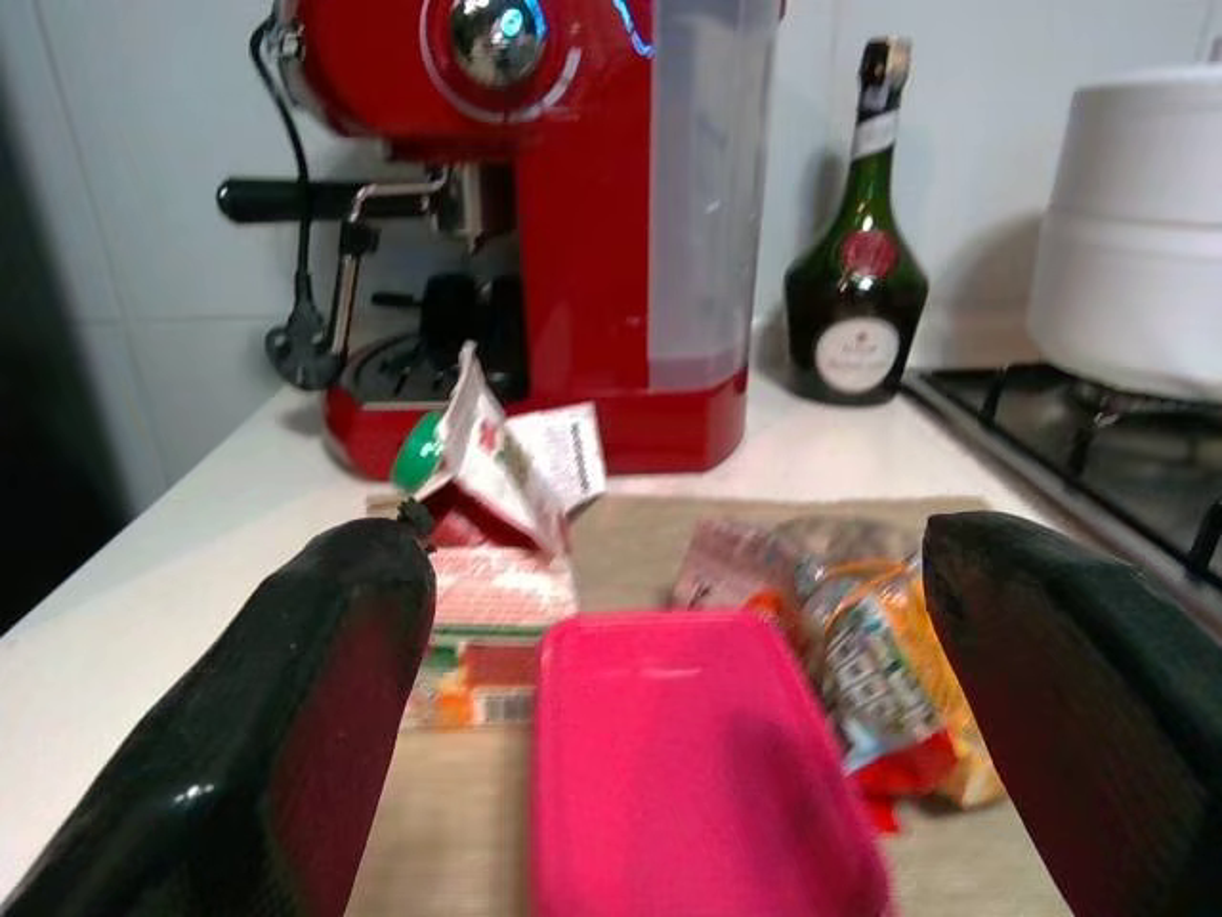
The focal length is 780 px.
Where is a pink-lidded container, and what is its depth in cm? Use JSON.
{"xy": [697, 755], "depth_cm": 16.5}
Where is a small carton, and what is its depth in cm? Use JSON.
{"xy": [501, 459], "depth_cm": 23.9}
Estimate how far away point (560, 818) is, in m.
0.150
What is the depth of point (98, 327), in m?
0.610
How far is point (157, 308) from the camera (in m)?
0.607
